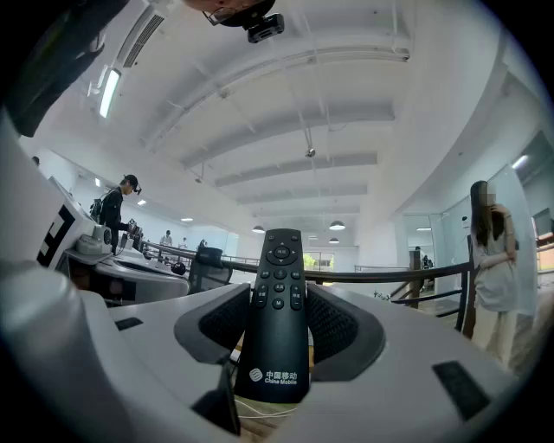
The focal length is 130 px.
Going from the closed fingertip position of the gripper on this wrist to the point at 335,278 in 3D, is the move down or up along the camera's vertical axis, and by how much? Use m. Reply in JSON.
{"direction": "down", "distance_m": 0.391}

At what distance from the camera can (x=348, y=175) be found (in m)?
3.76

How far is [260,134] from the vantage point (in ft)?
8.63

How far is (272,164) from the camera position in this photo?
382.4 cm

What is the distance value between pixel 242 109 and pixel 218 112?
1.696 feet

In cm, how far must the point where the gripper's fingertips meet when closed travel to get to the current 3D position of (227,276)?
113.2

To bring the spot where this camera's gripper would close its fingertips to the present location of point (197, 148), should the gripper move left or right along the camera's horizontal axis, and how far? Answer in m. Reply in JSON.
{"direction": "left", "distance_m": 2.209}

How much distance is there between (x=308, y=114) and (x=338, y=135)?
86.5 cm

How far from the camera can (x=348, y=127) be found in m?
2.06

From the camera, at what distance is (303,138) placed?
2764mm

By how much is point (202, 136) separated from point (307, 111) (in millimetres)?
2525

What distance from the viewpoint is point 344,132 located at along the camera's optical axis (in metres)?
2.43

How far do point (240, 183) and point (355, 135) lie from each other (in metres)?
4.06

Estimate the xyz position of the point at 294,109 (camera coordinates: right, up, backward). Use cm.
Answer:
(32.4, 213.8, -207.0)

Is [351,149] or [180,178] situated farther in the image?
[180,178]

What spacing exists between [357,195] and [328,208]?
1.57m

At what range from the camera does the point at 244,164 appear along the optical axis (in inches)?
151.47

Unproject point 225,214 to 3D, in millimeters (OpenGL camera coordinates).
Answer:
(-2404, 290, -5775)

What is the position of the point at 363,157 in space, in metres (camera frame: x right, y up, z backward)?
(2.358, 1.741, -3.015)

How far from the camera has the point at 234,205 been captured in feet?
19.86

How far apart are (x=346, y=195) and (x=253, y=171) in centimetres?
343.1

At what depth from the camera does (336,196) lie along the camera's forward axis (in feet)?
15.78

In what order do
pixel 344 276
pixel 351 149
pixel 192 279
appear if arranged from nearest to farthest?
1. pixel 344 276
2. pixel 192 279
3. pixel 351 149

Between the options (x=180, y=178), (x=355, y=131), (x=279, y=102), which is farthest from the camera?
(x=180, y=178)

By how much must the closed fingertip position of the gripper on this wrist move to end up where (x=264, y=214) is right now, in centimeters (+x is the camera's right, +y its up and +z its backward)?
(-68.0, 37.6, -654.4)

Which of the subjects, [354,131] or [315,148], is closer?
[354,131]
